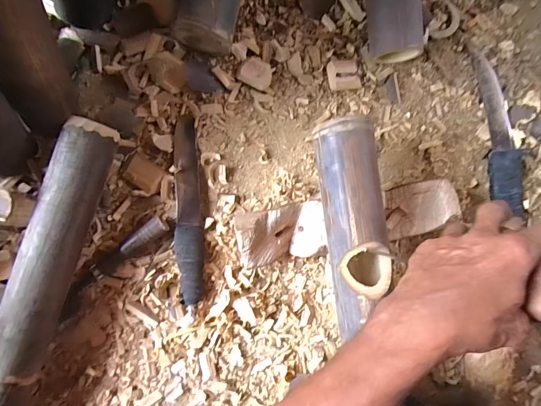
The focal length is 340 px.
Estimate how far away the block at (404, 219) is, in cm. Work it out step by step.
Edge pixels: (236, 242), (458, 199)
True span ≈ 31.7 cm
Span in the image = sqrt((458 - 236)^2 + (242 - 199)^2) = 226 px
Depth = focal length * true span / span in the image = 340 * 31.7 / 226 = 47.7 cm
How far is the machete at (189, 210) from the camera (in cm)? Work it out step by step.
Edge pixels: (190, 115), (189, 306)
True span ≈ 26.2 cm
Span in the image = sqrt((190 - 189)^2 + (306 - 115)^2) = 191 px
Depth = focal length * true span / span in the image = 340 * 26.2 / 191 = 46.6 cm
